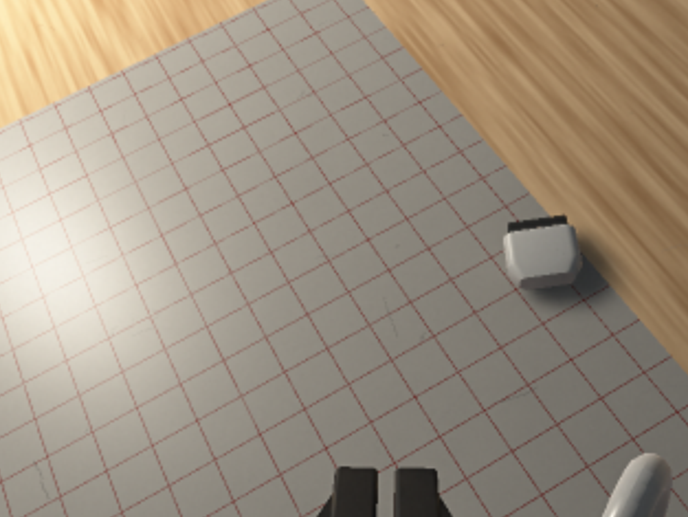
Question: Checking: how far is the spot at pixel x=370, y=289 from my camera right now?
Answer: 361 mm

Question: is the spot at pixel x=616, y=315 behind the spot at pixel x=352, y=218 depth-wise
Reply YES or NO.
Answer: NO

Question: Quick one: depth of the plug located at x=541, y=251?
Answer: 340 mm

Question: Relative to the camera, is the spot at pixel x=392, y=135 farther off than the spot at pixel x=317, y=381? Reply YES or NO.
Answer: YES

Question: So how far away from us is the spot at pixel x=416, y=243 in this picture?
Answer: 369 mm

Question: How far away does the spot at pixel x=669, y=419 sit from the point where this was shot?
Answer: 305 mm

